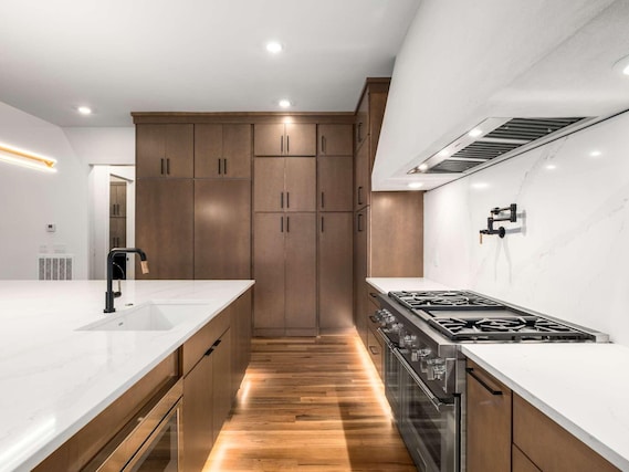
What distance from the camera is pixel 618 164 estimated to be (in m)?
1.23

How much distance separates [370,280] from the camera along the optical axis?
2.95 meters

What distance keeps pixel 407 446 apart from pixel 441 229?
159cm

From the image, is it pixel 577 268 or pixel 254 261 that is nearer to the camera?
pixel 577 268

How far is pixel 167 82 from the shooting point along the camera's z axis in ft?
10.6

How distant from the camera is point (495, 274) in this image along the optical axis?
201cm

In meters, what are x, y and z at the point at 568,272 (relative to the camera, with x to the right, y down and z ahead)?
(1.06, 0.15, 1.45)

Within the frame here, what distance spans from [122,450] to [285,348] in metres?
2.93

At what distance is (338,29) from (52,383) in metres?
2.61

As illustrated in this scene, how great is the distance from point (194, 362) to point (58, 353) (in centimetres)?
55

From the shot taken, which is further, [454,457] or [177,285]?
[177,285]

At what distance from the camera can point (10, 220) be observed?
12.4 ft

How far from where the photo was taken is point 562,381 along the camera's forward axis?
0.90 m

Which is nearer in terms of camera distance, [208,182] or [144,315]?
[144,315]

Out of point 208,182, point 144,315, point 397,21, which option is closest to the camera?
point 144,315

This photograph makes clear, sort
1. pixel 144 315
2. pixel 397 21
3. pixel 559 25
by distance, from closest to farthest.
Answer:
pixel 559 25 → pixel 144 315 → pixel 397 21

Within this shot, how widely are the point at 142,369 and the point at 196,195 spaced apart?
11.4 ft

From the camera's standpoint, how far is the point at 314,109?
13.2 feet

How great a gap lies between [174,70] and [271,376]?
9.45 ft

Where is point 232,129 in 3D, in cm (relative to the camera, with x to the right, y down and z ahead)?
(-101, -130, 409)

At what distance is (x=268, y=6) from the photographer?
2162 millimetres

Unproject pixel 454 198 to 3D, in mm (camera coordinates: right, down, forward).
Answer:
(1048, -280, 2557)

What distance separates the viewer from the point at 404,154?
200 cm
